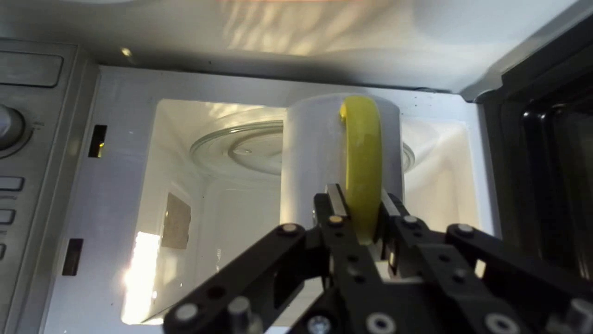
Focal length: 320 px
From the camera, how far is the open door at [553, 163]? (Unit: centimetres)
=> About 23.6 cm
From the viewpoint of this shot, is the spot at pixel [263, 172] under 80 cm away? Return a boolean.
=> True
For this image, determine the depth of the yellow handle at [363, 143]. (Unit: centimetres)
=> About 14.8 cm
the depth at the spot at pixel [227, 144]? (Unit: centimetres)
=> About 35.4 cm
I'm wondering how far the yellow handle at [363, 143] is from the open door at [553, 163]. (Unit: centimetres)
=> About 18.3 cm
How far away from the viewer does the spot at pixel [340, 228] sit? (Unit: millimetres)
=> About 121 mm
